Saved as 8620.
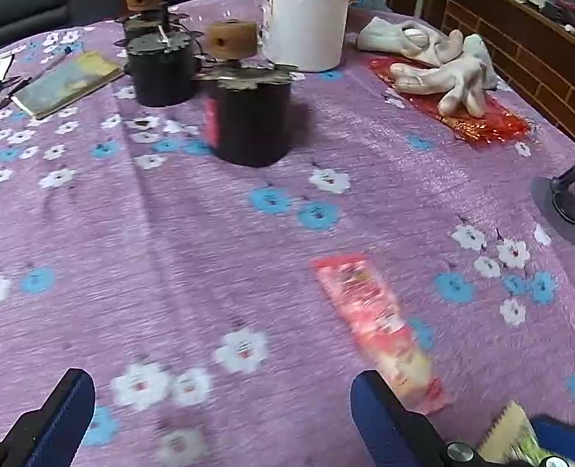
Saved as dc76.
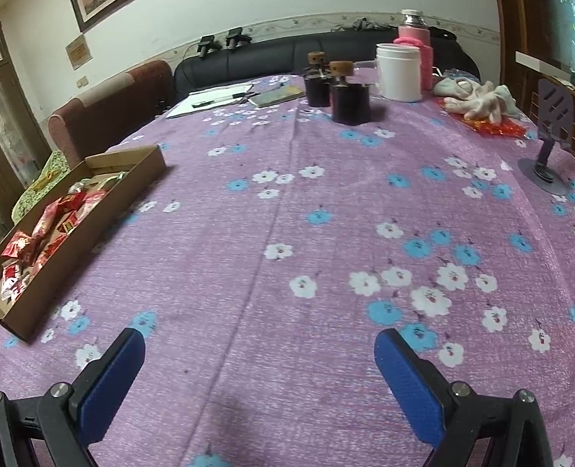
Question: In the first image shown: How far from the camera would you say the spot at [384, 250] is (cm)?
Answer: About 22 cm.

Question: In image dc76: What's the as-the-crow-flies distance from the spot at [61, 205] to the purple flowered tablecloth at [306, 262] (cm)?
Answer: About 37 cm.

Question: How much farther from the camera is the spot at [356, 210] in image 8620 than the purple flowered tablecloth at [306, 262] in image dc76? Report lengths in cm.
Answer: 5 cm.

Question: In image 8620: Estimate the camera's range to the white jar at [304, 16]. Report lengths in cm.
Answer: About 31 cm.

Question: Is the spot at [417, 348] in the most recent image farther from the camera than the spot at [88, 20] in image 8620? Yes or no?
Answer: No.

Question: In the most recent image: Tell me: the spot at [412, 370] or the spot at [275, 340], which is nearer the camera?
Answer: The spot at [412, 370].

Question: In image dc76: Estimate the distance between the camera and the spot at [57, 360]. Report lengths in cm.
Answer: About 14 cm.

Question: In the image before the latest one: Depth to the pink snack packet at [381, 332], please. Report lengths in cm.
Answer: About 17 cm.

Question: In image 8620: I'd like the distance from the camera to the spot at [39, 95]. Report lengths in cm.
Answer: About 30 cm.

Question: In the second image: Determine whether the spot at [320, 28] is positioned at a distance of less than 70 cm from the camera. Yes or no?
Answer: No.

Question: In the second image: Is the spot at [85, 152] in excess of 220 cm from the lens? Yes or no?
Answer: No.

